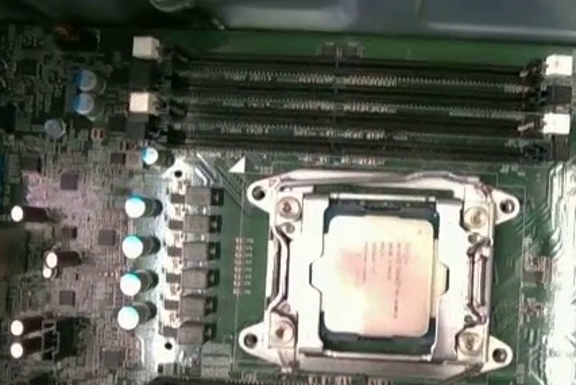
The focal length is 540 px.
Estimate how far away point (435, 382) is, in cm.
20.0
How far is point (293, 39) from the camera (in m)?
0.205
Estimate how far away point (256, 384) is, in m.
0.202
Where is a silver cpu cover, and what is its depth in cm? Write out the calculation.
Location: (379, 258)
Endpoints: (268, 267), (491, 277)
Apparent span = sqrt((491 - 268)**2 + (277 - 267)**2) = 223 px
Real span ~ 8.3 cm
Depth = focal length * real span / apparent span = 540 * 8.3 / 223 = 20.1 cm
